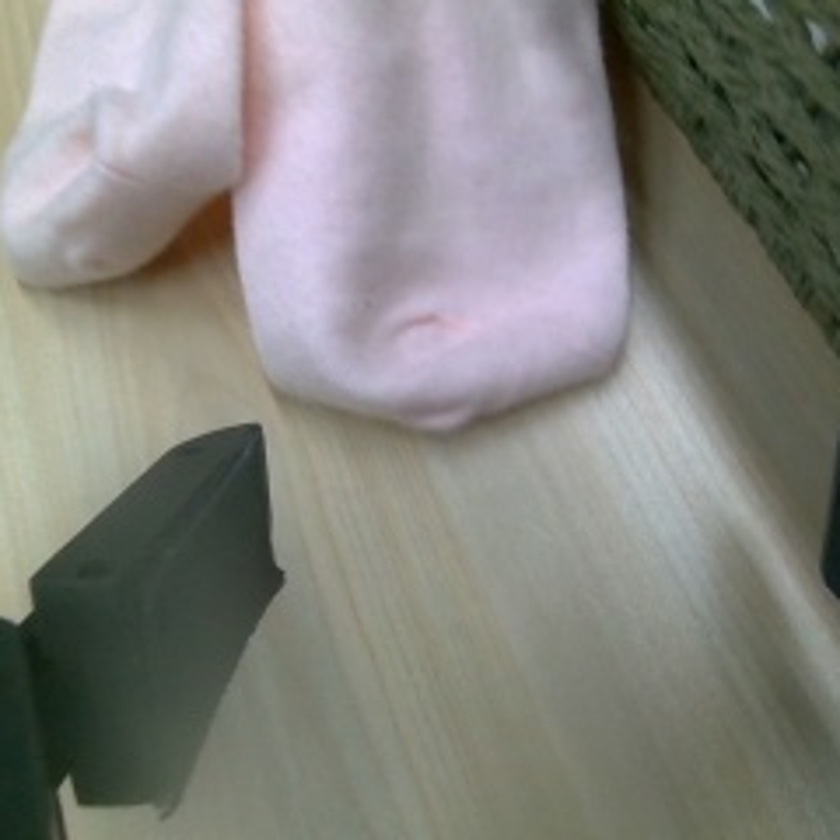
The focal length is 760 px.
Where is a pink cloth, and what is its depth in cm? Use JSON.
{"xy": [435, 225], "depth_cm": 14.3}
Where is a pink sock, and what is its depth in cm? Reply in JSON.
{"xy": [124, 148], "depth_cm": 12.9}
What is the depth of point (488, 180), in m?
0.143
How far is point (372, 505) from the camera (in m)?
0.146
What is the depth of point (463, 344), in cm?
14.1
